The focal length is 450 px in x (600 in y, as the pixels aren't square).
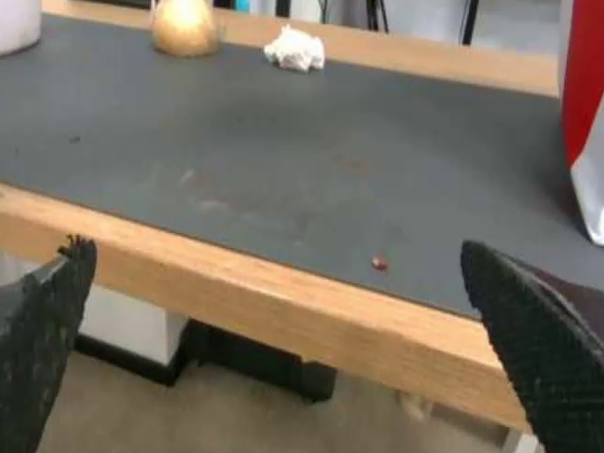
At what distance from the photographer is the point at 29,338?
0.301 feet

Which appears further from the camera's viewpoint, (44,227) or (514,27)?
(514,27)

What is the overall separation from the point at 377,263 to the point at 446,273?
3.5 cm

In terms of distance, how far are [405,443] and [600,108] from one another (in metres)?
1.07

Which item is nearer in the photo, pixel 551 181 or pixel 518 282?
pixel 518 282

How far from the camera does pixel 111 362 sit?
4.080 ft

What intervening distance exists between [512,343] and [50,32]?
2.032ft

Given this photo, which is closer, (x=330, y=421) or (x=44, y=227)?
(x=44, y=227)

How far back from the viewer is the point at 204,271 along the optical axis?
0.736ft

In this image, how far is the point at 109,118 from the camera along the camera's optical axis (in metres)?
0.36

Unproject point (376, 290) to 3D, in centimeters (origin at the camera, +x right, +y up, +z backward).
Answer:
(3.5, -2.3, -22.6)

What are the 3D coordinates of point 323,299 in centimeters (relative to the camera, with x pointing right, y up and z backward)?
(0.9, -2.6, -21.7)

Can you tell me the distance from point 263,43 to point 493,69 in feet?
1.05

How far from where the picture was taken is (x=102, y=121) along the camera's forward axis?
1.155 feet

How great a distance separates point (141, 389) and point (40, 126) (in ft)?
3.20

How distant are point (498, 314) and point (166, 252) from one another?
0.17m

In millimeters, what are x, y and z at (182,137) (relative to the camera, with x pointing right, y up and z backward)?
(-93, 52, -345)

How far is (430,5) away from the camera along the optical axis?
9.652ft

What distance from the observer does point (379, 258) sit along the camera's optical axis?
0.25 meters

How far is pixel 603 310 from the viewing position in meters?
0.10

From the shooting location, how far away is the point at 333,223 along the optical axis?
0.27 metres

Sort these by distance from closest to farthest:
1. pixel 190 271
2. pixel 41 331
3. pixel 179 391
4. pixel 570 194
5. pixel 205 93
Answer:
1. pixel 41 331
2. pixel 190 271
3. pixel 570 194
4. pixel 205 93
5. pixel 179 391

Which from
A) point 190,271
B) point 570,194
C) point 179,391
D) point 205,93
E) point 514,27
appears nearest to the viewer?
point 190,271
